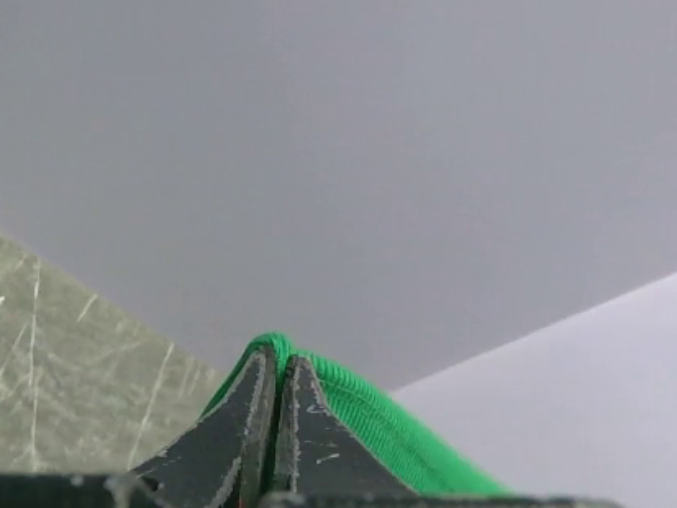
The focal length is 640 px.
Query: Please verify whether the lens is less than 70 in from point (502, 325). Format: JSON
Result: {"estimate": true}
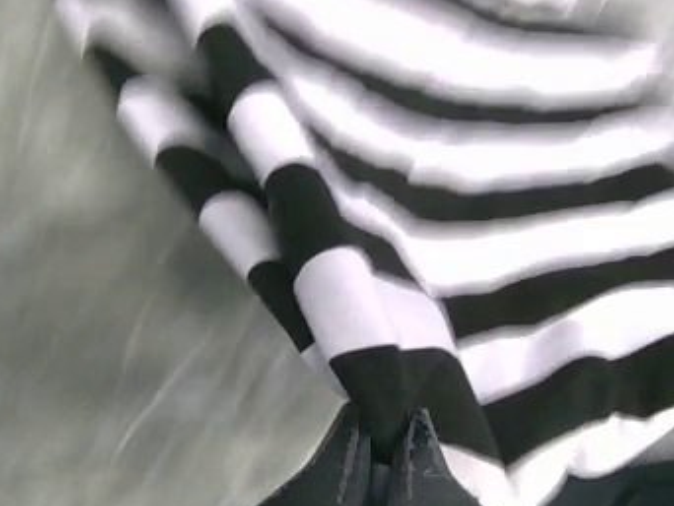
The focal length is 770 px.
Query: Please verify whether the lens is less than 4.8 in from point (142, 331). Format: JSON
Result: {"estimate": false}
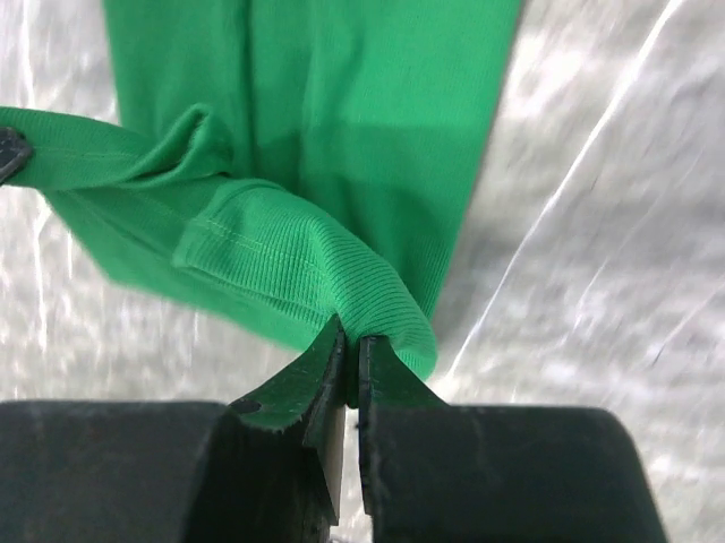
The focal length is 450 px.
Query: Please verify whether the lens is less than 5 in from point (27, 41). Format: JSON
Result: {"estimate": false}
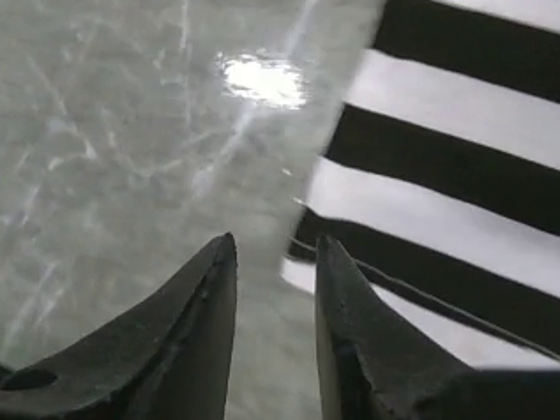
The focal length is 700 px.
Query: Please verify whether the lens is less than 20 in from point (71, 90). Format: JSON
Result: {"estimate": true}
